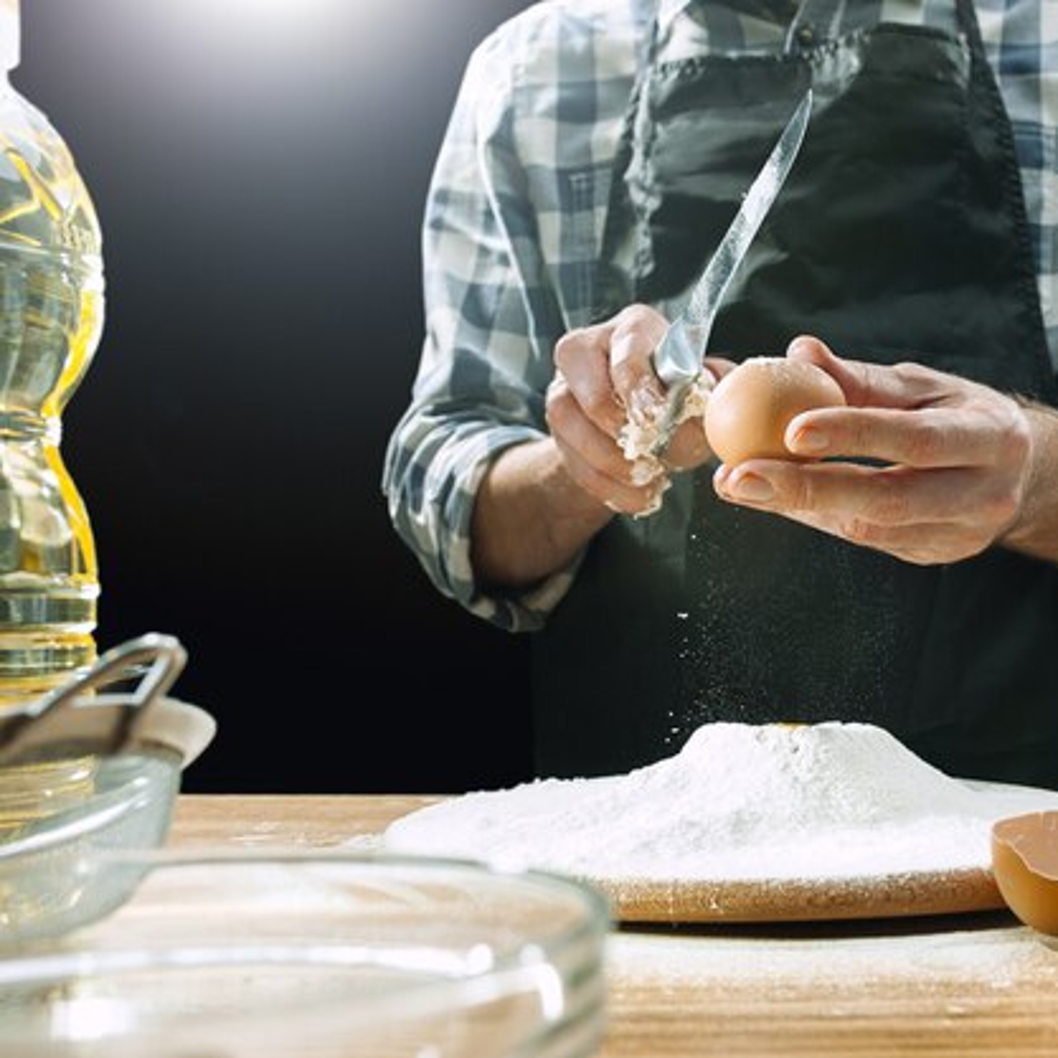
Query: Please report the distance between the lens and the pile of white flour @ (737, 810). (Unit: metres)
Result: 0.87 m
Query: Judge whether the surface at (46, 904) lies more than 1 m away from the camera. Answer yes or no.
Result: no
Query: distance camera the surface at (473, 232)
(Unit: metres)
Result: 1.50 m
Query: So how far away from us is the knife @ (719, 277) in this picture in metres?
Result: 1.07 m
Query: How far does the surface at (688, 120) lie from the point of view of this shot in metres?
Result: 1.39 m
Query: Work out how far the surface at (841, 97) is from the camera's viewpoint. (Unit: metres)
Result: 1.38 m
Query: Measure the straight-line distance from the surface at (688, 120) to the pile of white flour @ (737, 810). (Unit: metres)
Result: 0.63 m
